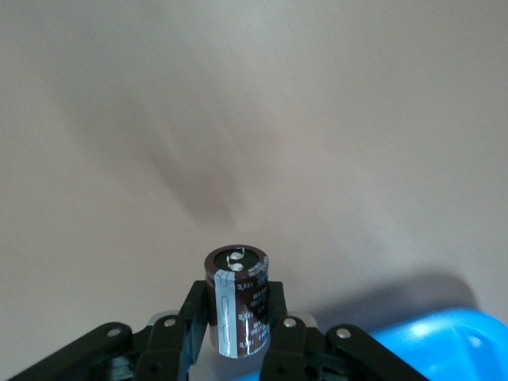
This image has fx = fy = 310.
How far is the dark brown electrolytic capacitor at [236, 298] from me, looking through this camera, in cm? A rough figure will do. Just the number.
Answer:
14
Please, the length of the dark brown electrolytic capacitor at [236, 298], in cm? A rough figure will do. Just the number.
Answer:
5
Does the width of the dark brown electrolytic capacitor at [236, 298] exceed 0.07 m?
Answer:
no
